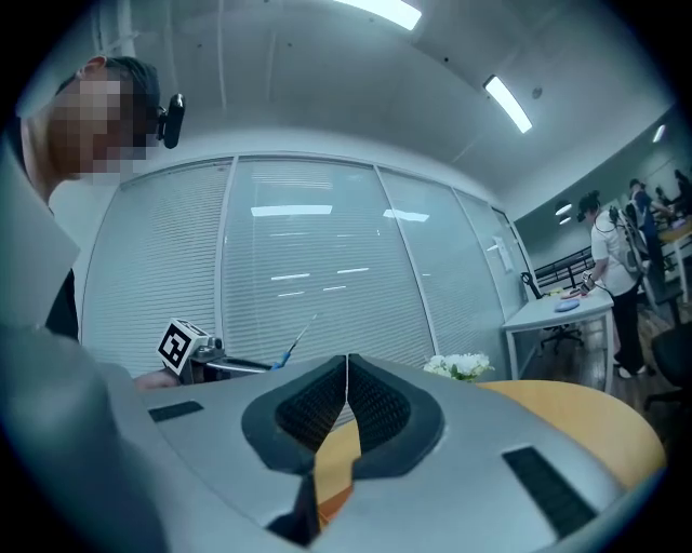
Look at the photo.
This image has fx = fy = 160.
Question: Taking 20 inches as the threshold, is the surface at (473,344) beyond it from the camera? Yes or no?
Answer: yes

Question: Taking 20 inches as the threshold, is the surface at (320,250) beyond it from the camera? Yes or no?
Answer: yes

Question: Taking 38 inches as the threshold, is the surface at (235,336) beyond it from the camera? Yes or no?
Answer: no

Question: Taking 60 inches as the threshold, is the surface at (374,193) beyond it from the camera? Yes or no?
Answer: no

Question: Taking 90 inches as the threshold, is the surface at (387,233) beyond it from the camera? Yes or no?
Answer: no

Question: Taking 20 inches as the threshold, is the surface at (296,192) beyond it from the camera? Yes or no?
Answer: yes

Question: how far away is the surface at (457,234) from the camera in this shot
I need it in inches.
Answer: 51.9

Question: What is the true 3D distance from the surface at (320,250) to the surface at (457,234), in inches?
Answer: 50.1

